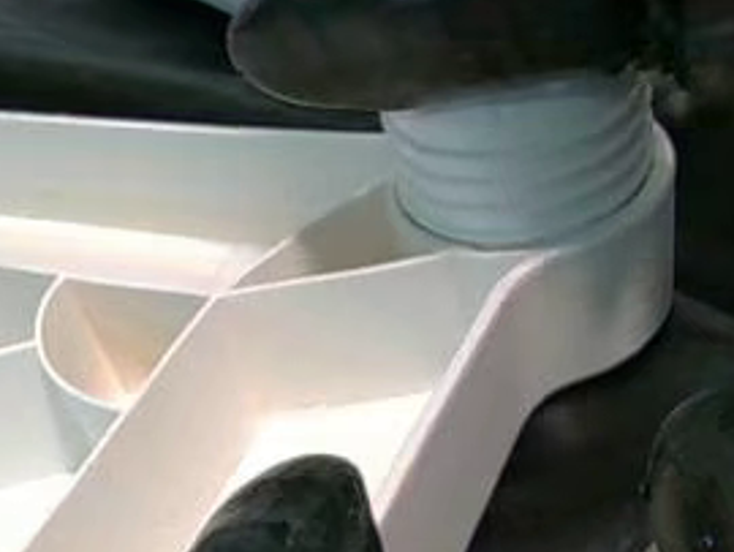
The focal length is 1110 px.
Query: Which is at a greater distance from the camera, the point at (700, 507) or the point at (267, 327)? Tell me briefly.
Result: The more distant is the point at (267, 327).
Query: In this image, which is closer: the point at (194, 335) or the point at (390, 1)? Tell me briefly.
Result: The point at (390, 1), I think.
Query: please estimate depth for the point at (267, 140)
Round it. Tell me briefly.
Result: Roughly 9 inches.
